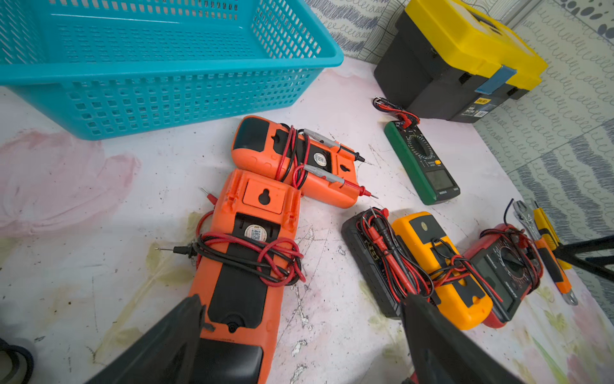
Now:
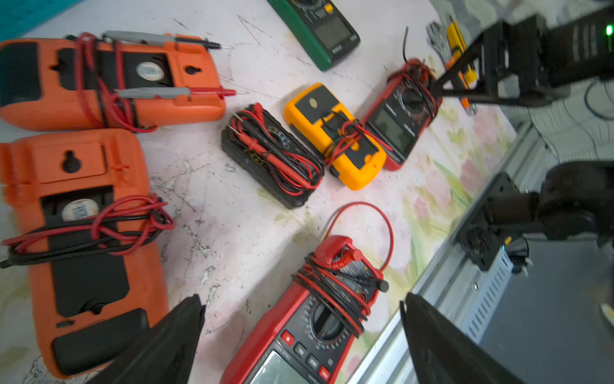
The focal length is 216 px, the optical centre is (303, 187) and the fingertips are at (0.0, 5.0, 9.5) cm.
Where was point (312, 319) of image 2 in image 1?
out of view
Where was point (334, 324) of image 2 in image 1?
out of view
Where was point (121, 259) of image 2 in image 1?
[265, 288]
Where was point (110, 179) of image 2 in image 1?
[282, 220]
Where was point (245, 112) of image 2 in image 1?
[378, 212]
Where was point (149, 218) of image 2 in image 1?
[292, 263]
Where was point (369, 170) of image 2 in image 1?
[477, 312]
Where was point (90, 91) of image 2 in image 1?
[288, 158]
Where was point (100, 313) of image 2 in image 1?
[233, 333]
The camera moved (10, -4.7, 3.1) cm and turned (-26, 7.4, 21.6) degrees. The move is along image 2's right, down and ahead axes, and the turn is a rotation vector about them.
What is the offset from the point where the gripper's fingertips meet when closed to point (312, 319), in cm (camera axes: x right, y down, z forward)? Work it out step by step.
Same point in image 1: out of view, so can't triangulate
Depth ≈ 19.8 cm
Right of the camera ≈ 0.9 cm
Down from the camera ≈ 11.3 cm
From the fingertips = (right, down, depth) - fingertips = (0.9, 11.3, 19.8) - (0.0, 5.0, 9.5) = (0.9, 6.3, 10.3) cm
Between the fingers? no
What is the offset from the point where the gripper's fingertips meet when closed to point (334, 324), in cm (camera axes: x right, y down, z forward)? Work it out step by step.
Same point in image 1: out of view, so can't triangulate
Depth ≈ 20.3 cm
Right of the camera ≈ 2.9 cm
Down from the camera ≈ 12.1 cm
From the fingertips = (right, down, depth) - fingertips = (2.9, 12.1, 20.3) - (0.0, 5.0, 9.5) = (2.9, 7.1, 10.8) cm
Between the fingers? no
